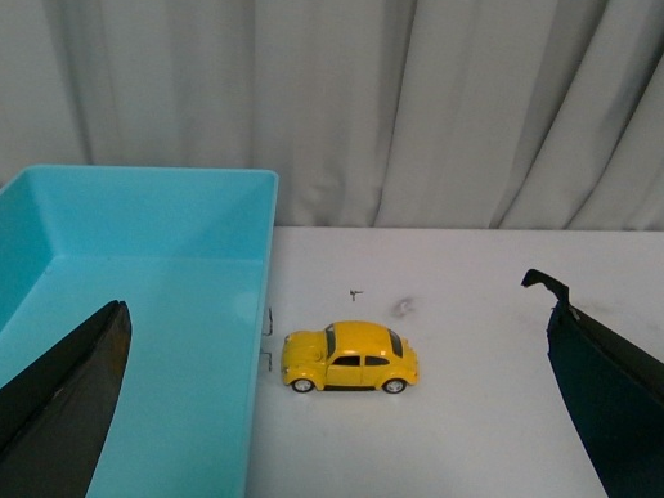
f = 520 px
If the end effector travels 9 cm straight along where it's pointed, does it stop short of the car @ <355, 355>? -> yes
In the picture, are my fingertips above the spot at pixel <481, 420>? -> Yes.
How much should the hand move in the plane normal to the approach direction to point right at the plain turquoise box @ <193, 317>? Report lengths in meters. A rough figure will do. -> The sideways and vertical offset from the gripper's axis to the plain turquoise box @ <193, 317> is 0.09 m to the left and 0.25 m down.
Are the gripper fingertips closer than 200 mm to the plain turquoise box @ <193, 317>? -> no
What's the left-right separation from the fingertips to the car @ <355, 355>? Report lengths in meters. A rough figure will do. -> 0.04 m to the right to line up with the car @ <355, 355>.
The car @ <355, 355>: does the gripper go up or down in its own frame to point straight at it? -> To aim directly at the car @ <355, 355>, the end effector must shift, in its own frame, down.
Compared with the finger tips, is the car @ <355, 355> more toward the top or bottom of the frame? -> The car @ <355, 355> is nearer the bottom of the frame than the finger tips.
